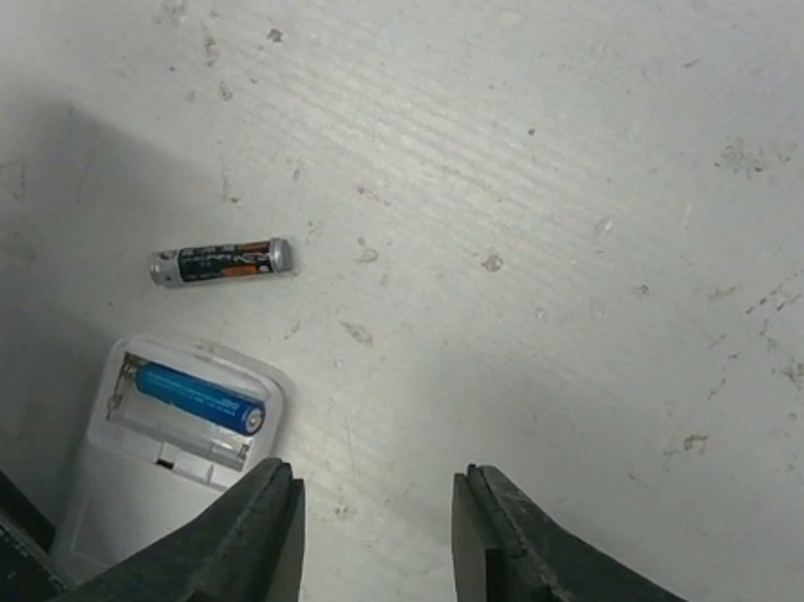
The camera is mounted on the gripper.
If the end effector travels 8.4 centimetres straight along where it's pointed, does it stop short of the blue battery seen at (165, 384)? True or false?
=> False
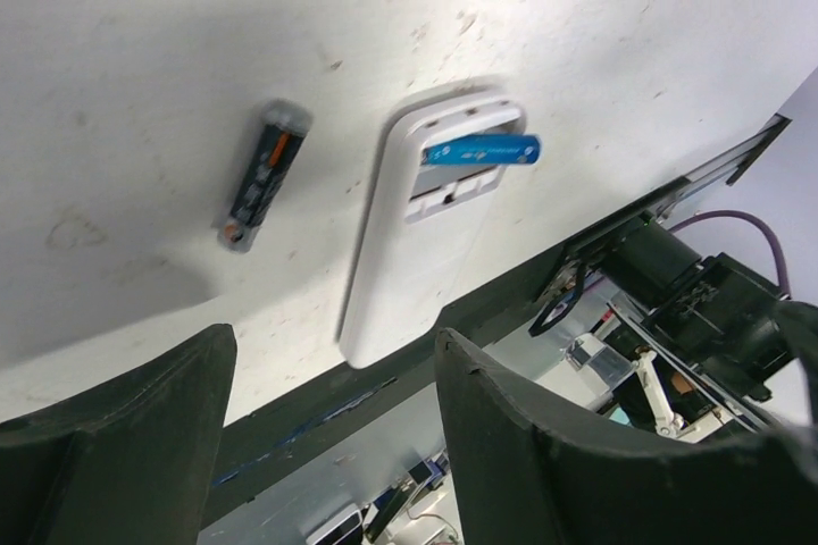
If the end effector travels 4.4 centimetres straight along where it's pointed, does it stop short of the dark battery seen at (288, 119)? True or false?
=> False
